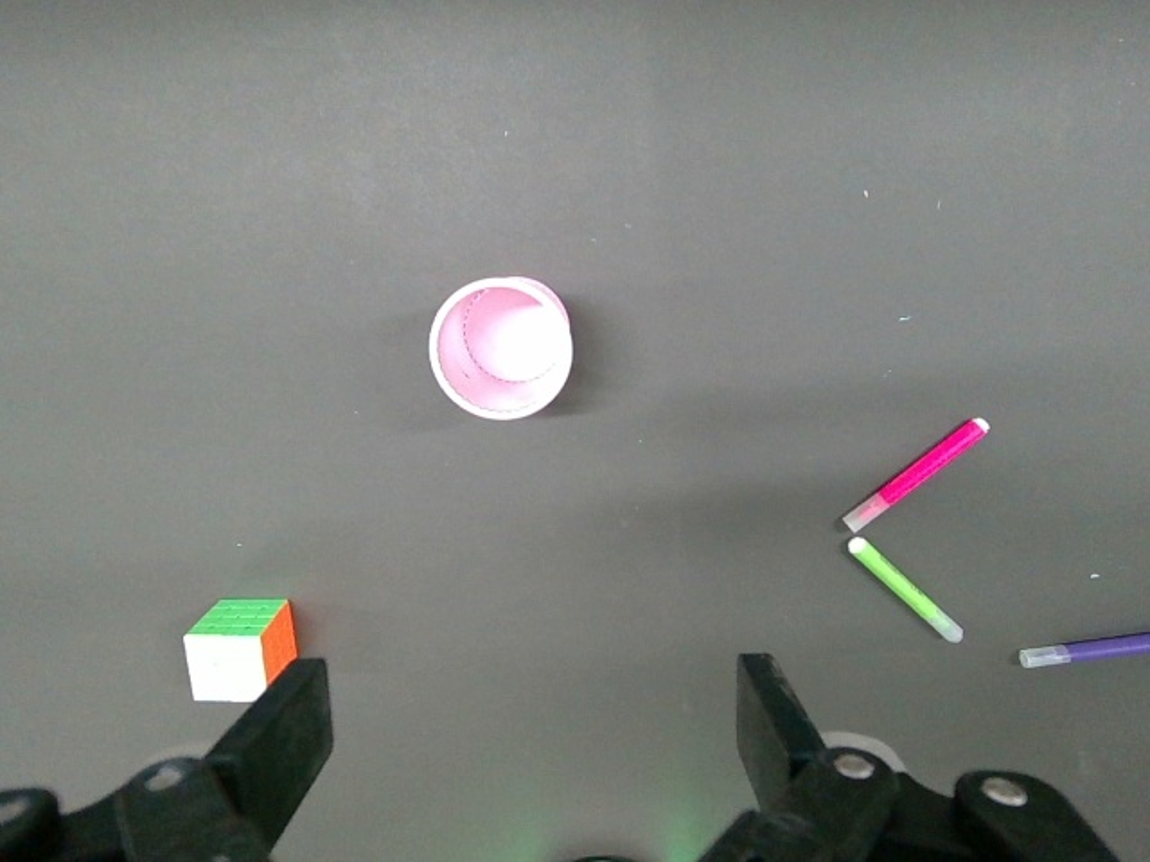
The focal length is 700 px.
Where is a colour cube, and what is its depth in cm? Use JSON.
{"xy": [241, 647], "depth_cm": 54.1}
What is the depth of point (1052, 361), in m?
0.53
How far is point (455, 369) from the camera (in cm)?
47.1
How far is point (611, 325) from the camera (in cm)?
53.0
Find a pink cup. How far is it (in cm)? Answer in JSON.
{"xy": [502, 347], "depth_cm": 53.0}
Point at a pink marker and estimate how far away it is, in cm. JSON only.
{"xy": [920, 473], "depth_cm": 55.2}
